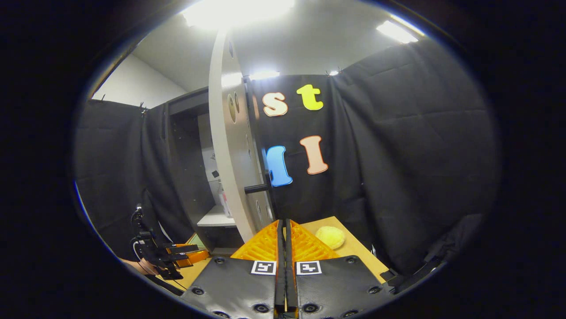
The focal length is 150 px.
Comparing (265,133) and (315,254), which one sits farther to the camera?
(265,133)

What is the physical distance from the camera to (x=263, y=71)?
3.549ft

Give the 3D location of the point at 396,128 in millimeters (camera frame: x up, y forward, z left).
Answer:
(247, 653, -709)

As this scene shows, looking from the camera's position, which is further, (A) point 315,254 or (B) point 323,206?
(B) point 323,206

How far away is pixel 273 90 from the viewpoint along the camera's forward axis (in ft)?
3.413

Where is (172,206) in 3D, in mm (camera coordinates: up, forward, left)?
(-347, 714, 778)

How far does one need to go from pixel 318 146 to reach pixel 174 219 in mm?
1262

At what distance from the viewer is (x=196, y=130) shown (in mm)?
629

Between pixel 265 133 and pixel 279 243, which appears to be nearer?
pixel 279 243

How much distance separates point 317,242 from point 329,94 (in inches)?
52.81

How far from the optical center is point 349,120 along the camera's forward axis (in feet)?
3.293

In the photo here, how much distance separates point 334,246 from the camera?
0.567 metres

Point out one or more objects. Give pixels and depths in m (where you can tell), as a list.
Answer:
- door [227,146]
- yellow ball [330,237]: 0.590 m

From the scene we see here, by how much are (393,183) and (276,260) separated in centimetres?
96.3

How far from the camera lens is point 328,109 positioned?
3.594ft

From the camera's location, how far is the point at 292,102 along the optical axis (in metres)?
1.059

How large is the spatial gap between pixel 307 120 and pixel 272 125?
0.284m

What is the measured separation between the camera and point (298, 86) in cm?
108.3
